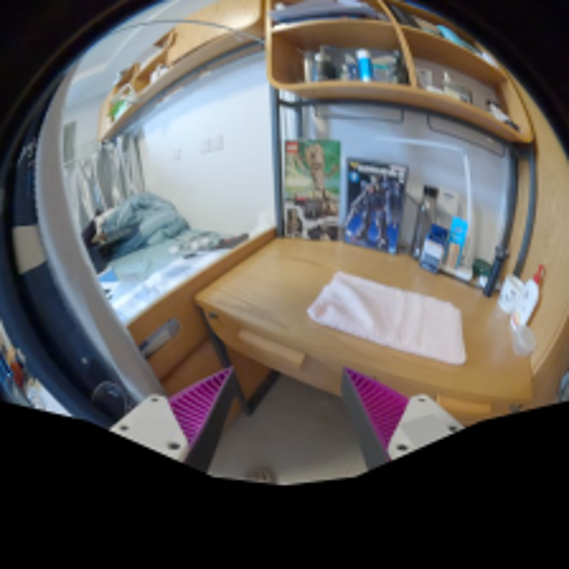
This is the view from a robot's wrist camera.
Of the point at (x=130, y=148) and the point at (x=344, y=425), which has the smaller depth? The point at (x=344, y=425).
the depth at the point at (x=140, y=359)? 37.6 centimeters.
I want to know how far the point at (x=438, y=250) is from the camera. 54.1 centimeters.
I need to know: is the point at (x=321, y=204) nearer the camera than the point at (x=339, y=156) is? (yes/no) No.
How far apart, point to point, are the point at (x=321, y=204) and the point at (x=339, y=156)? 18.3 centimeters.
